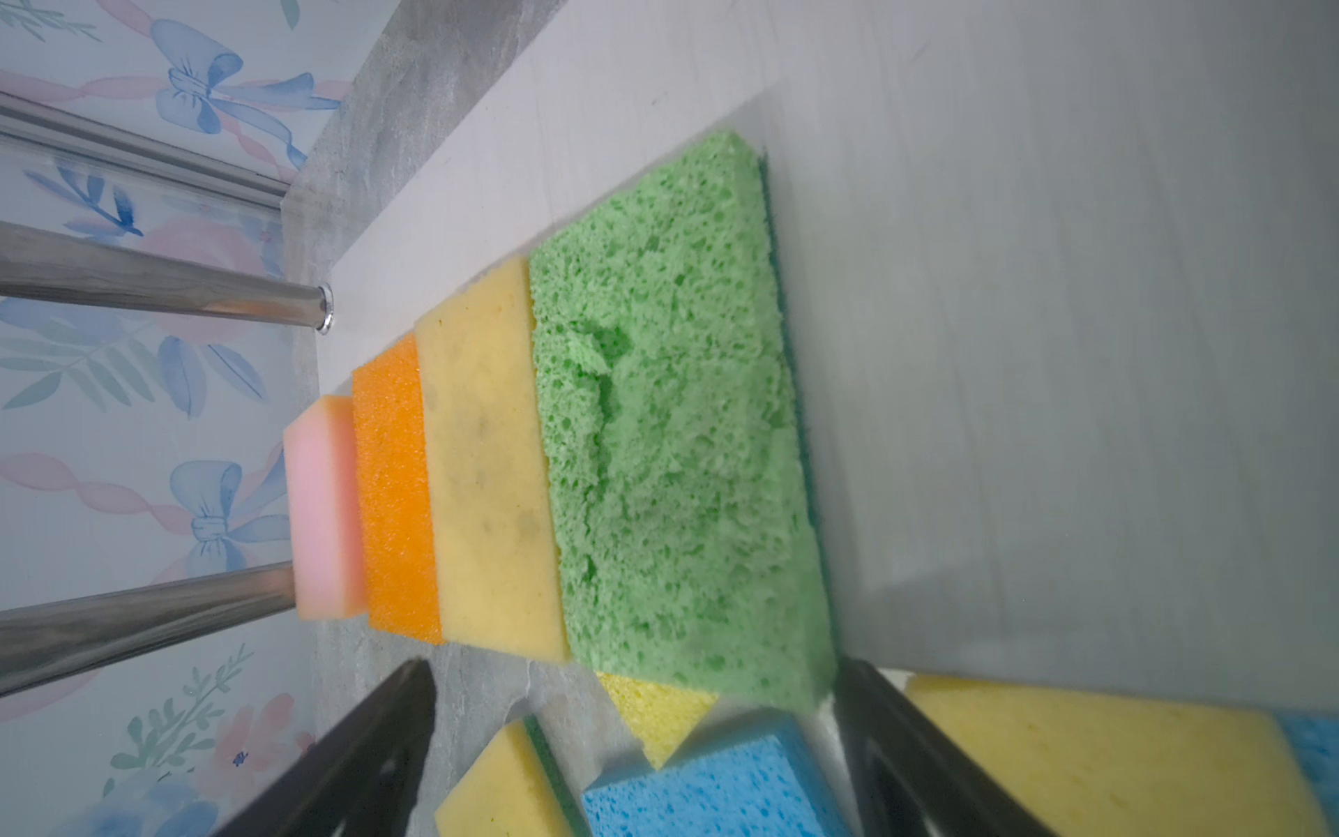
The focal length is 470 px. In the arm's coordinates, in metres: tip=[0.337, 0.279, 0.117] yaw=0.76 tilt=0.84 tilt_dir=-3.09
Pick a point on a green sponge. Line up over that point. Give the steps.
Green sponge: at (694, 600)
Going straight down, the gripper lands at: (702, 650)
Offset right in the image ≈ -0.001 m
Offset up in the image ≈ 0.011 m
Image right, in the arm's axes = (cos(yaw), sin(yaw)) = (cos(0.76), sin(0.76)) = (0.725, 0.689)
Image up, in the arm's axes = (-sin(yaw), cos(yaw)) = (-0.689, 0.725)
Move = offset right × image right + offset up × image up = -0.001 × (0.725, 0.689) + 0.011 × (-0.689, 0.725) = (-0.008, 0.007) m
Goal = tip + move = (0.337, 0.279) + (-0.008, 0.007) = (0.329, 0.286) m
Distance to move = √((-0.008)² + 0.007²) = 0.011 m
Lined up before moving (within 0.02 m)? 0.011 < 0.02, so yes
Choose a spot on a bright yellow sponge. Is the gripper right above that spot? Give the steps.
Bright yellow sponge: at (662, 713)
Going straight down, the gripper lands at: (702, 650)
Offset right in the image ≈ -0.063 m
Offset up in the image ≈ -0.062 m
Image right, in the arm's axes = (cos(yaw), sin(yaw)) = (cos(0.76), sin(0.76)) = (0.725, 0.689)
Image up, in the arm's axes = (-sin(yaw), cos(yaw)) = (-0.689, 0.725)
Move = offset right × image right + offset up × image up = -0.063 × (0.725, 0.689) + (-0.062) × (-0.689, 0.725) = (-0.003, -0.088) m
Goal = tip + move = (0.337, 0.279) + (-0.003, -0.088) = (0.334, 0.191) m
Distance to move = √((-0.003)² + (-0.088)²) = 0.088 m
Lined up (within 0.02 m)? 0.088 ≥ 0.02, so no
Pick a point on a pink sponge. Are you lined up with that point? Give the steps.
Pink sponge: at (323, 518)
Going straight down, the gripper lands at: (702, 650)
Offset right in the image ≈ -0.211 m
Offset up in the image ≈ 0.009 m
Image right, in the arm's axes = (cos(yaw), sin(yaw)) = (cos(0.76), sin(0.76)) = (0.725, 0.689)
Image up, in the arm's axes = (-sin(yaw), cos(yaw)) = (-0.689, 0.725)
Move = offset right × image right + offset up × image up = -0.211 × (0.725, 0.689) + 0.009 × (-0.689, 0.725) = (-0.159, -0.139) m
Goal = tip + move = (0.337, 0.279) + (-0.159, -0.139) = (0.178, 0.140) m
Distance to move = √((-0.159)² + (-0.139)²) = 0.211 m
Lined up (within 0.02 m)? 0.211 ≥ 0.02, so no
